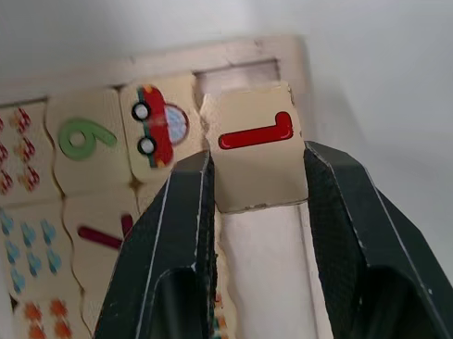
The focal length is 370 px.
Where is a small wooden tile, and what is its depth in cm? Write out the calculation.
Pixel: (160, 115)
Opposite edges: (126, 134), (200, 123)
Size in the image = sqrt((200 - 126)^2 + (134 - 123)^2) = 75 px
Actual size: about 2.7 cm
Depth = focal length * actual size / size in the image = 370 * 2.7 / 75 = 13.3 cm
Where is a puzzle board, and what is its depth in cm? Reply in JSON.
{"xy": [61, 146], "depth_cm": 13.3}
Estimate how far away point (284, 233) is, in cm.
13.2
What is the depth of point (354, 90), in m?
0.128
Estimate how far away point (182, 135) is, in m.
0.129
